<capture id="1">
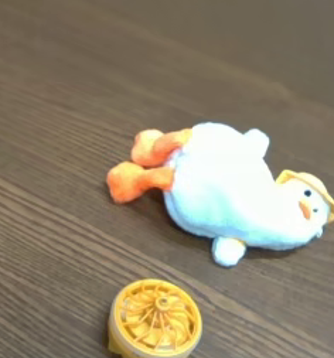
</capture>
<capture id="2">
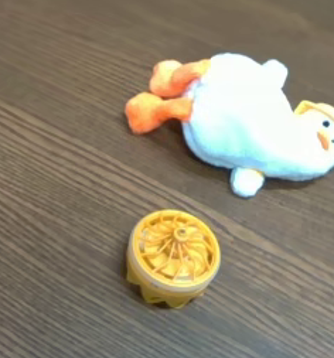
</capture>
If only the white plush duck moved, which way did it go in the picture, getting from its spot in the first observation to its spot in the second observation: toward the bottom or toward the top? toward the top
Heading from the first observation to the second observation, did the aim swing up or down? down
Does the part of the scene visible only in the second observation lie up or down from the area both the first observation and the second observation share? down
